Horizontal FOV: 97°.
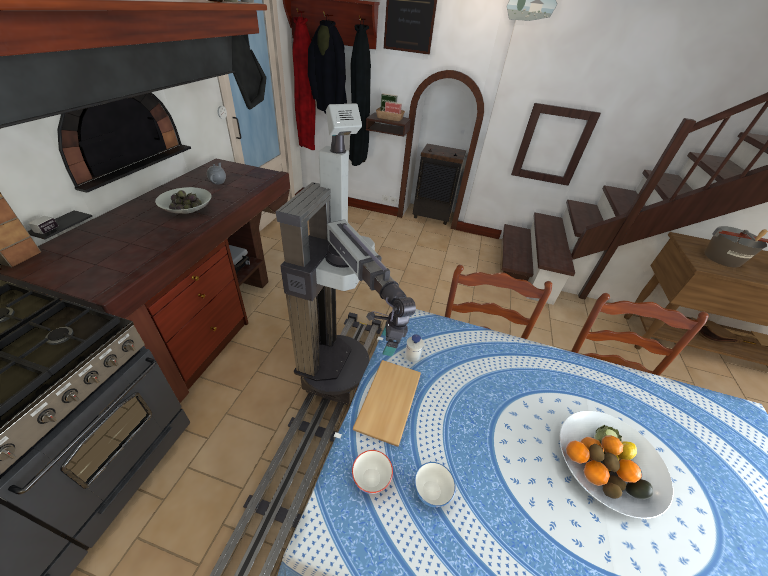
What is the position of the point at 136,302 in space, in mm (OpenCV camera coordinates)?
(-1156, 68, 1598)

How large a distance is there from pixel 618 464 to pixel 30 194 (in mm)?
2723

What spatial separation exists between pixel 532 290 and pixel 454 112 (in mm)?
2685

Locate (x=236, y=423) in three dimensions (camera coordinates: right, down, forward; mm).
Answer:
(-875, 804, 2030)

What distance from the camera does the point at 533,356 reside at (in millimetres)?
1615

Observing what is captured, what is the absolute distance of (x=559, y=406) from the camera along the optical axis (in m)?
1.419

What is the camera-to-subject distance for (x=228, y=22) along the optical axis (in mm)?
1807

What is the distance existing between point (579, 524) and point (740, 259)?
220.9 centimetres

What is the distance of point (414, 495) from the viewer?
1.121 m

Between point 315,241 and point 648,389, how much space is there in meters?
1.664

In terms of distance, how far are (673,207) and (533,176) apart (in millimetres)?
1182

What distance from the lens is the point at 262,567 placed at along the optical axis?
5.048ft

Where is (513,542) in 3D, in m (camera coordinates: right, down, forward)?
(0.395, 0.777, 1.044)

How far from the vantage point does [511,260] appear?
10.588 ft

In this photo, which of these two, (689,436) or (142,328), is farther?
(142,328)

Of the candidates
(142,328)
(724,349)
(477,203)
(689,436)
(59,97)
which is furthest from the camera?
(477,203)

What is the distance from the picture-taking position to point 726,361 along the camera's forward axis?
273.2 centimetres

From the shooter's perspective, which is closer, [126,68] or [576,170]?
[126,68]

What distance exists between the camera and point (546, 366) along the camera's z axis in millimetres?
1575

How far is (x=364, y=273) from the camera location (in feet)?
4.414

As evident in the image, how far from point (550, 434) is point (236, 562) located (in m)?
1.489

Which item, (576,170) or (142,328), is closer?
(142,328)

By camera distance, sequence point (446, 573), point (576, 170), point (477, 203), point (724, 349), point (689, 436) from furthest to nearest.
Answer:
point (477, 203)
point (576, 170)
point (724, 349)
point (689, 436)
point (446, 573)
